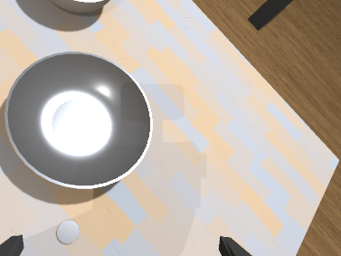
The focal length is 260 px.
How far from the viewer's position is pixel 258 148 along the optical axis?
1.526 feet

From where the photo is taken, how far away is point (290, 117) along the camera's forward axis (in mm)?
532

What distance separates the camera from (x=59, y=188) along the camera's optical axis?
0.291 meters

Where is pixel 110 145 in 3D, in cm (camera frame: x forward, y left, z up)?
(33.6, 8.1, -2.4)

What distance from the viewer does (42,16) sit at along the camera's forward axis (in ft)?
1.169

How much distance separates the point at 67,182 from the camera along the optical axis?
26.6cm

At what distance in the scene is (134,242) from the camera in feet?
1.030

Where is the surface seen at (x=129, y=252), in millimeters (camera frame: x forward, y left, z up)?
(307, 50, -152)

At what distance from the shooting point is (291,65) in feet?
6.711

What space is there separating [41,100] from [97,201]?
0.479ft

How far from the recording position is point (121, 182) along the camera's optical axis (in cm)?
33.1

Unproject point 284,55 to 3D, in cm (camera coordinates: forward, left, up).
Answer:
(205.0, -82.1, 53.1)

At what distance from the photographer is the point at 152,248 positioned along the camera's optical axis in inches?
12.68
